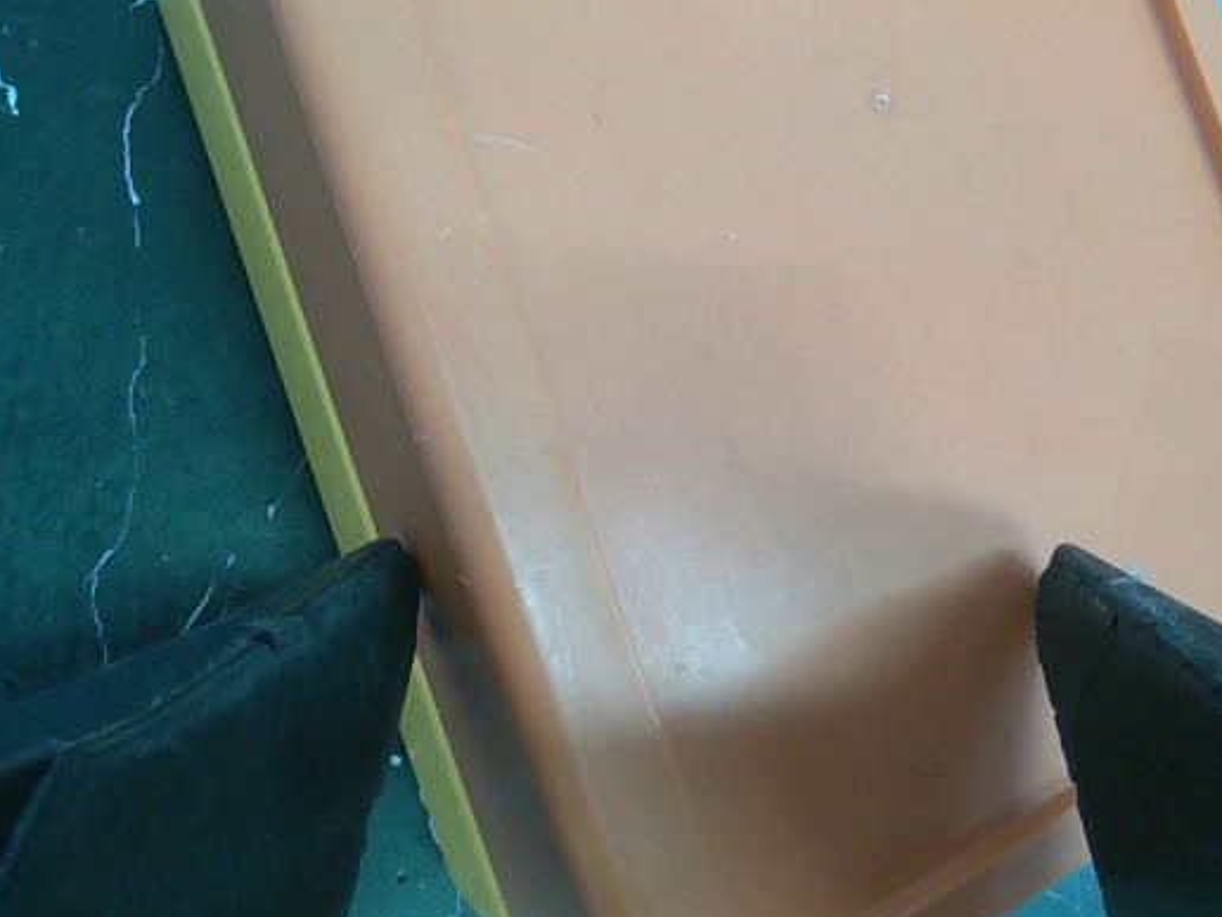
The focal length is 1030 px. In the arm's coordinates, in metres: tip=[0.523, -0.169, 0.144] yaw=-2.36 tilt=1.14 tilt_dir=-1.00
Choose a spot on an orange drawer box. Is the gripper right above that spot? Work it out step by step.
Orange drawer box: at (773, 295)
Where the gripper would land: (723, 567)
Gap right in the image: about -0.001 m
Gap up in the image: about 0.035 m
Image right, in the arm's axes = (cos(yaw), sin(yaw)) = (cos(-2.36), sin(-2.36)) = (-0.710, -0.704)
Image up, in the arm's axes = (-sin(yaw), cos(yaw)) = (0.704, -0.710)
Move = gap right * image right + gap up * image up = -0.001 * (-0.710, -0.704) + 0.035 * (0.704, -0.710) = (0.025, -0.024) m
Target = tip + move = (0.523, -0.169) + (0.025, -0.024) = (0.548, -0.193) m
Distance to move = sqrt(0.025^2 + (-0.024)^2) = 0.035 m
Lined up (within 0.02 m)? 0.035 >= 0.02, so no
